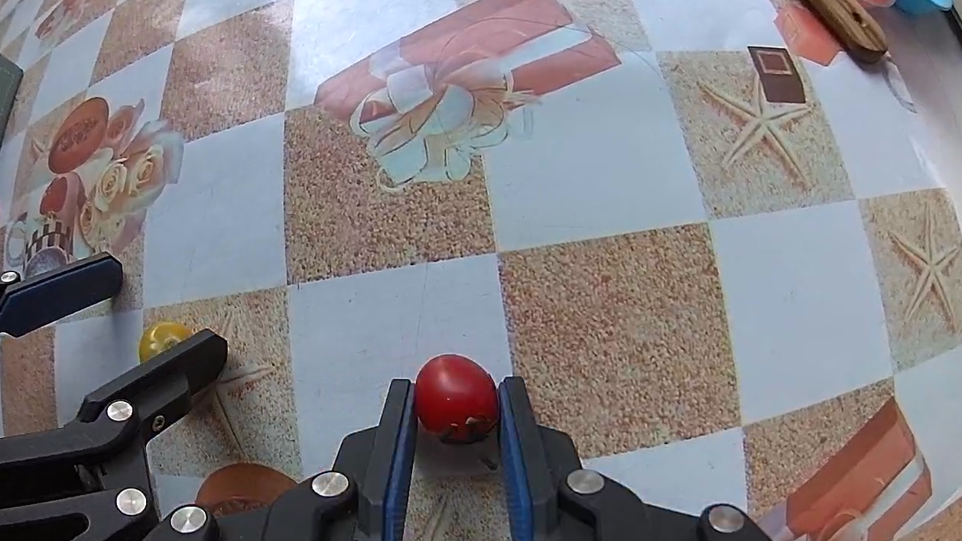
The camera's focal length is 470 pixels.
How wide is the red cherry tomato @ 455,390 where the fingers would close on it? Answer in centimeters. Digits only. 2.0
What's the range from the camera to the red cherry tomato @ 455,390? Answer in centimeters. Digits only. 11.1
